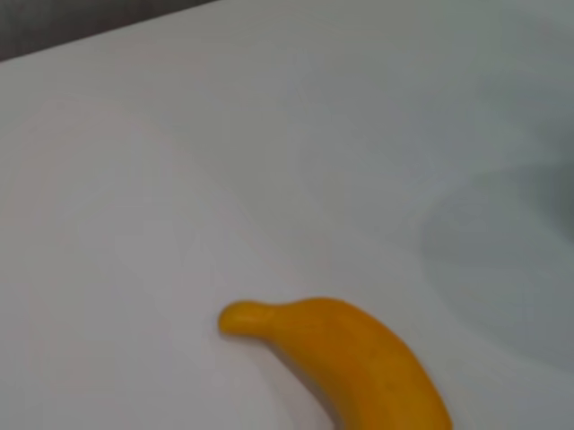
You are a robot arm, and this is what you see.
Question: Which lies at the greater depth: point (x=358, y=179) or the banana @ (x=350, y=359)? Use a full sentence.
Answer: In this photo, of point (x=358, y=179) and the banana @ (x=350, y=359), the more distant one is point (x=358, y=179).

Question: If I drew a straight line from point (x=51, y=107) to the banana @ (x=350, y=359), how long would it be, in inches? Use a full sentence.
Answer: The real-world distance between point (x=51, y=107) and the banana @ (x=350, y=359) is approximately 9.9 inches.

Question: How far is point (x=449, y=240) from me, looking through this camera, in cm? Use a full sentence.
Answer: Point (x=449, y=240) appears at a camera distance of 30.0 centimeters.

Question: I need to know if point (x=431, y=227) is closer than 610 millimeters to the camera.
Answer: yes

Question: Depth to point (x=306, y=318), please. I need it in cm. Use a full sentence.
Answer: Point (x=306, y=318) lies at roughly 24.4 centimeters from the camera.

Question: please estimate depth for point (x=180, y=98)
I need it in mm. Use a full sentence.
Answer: Point (x=180, y=98) sits 370 millimeters from the camera.

